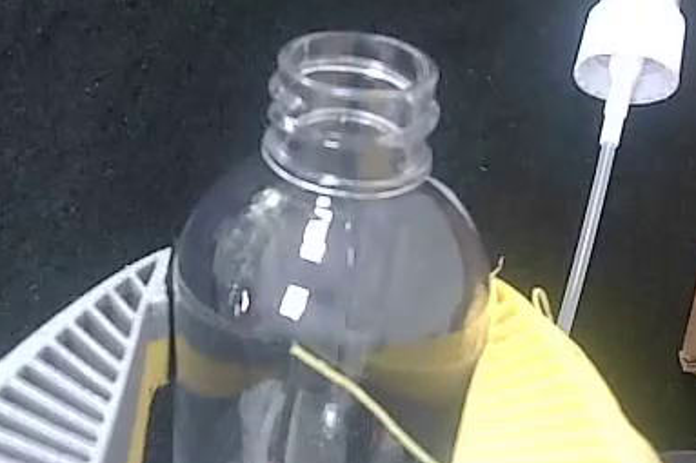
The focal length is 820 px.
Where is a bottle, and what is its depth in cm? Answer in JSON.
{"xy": [328, 256], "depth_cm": 10.2}
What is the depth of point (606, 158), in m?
0.20
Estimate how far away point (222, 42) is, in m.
0.20
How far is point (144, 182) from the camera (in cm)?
19.3
